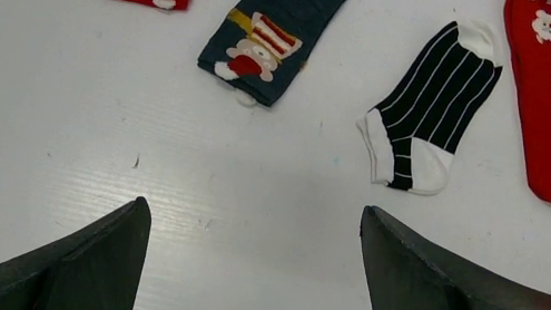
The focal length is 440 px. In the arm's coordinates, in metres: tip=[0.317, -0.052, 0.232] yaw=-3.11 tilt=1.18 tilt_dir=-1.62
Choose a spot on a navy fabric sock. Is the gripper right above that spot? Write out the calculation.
Navy fabric sock: pixel (265, 41)
Spot straight below the gripper: (210, 259)
Error right in the picture ≈ 0.038 m
Error up in the picture ≈ 0.196 m
Picture right, in the arm's axes = (cos(yaw), sin(yaw)) = (cos(-3.11), sin(-3.11)) = (-1.000, -0.032)
Picture up, in the arm's axes = (-sin(yaw), cos(yaw)) = (0.032, -1.000)
Move = error right × picture right + error up × picture up = 0.038 × (-1.000, -0.032) + 0.196 × (0.032, -1.000) = (-0.032, -0.197) m
Target = tip + move = (0.317, -0.052) + (-0.032, -0.197) = (0.285, -0.249) m
Distance to move = √((-0.032)² + (-0.197)²) = 0.200 m
Lined up (within 0.02 m)? 0.200 ≥ 0.02, so no
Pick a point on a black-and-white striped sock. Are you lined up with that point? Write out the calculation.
Black-and-white striped sock: pixel (413, 131)
Spot straight below the gripper: (210, 259)
Error right in the picture ≈ 0.181 m
Error up in the picture ≈ 0.122 m
Picture right, in the arm's axes = (cos(yaw), sin(yaw)) = (cos(-3.11), sin(-3.11)) = (-1.000, -0.032)
Picture up, in the arm's axes = (-sin(yaw), cos(yaw)) = (0.032, -1.000)
Move = error right × picture right + error up × picture up = 0.181 × (-1.000, -0.032) + 0.122 × (0.032, -1.000) = (-0.177, -0.128) m
Target = tip + move = (0.317, -0.052) + (-0.177, -0.128) = (0.140, -0.180) m
Distance to move = √((-0.177)² + (-0.128)²) = 0.218 m
Lined up (within 0.02 m)? 0.218 ≥ 0.02, so no
